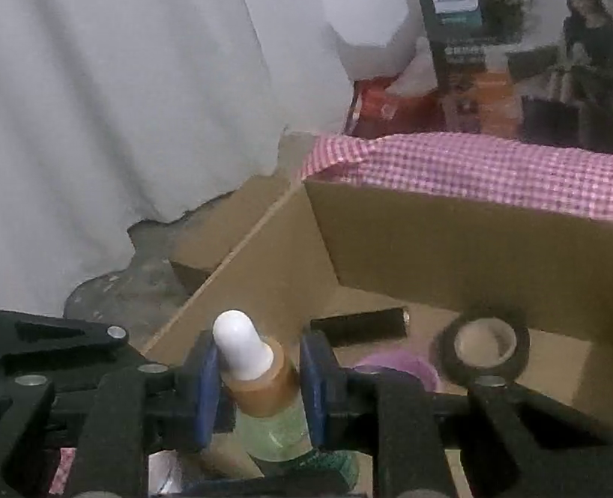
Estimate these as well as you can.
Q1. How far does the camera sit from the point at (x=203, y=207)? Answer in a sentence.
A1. The depth is 1.53 m.

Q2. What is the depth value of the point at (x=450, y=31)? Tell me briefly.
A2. Somewhere near 1.10 m.

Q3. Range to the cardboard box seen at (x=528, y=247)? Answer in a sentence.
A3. The camera is 0.35 m from the cardboard box seen at (x=528, y=247).

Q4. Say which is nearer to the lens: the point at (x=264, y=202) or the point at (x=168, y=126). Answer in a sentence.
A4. The point at (x=264, y=202) is closest.

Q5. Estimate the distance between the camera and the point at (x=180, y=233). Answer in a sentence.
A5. I'd estimate 1.47 m.

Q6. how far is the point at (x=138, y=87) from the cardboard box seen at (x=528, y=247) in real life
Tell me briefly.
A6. Best guess: 1.17 m.

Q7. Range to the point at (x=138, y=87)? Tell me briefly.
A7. 1.29 m or so.

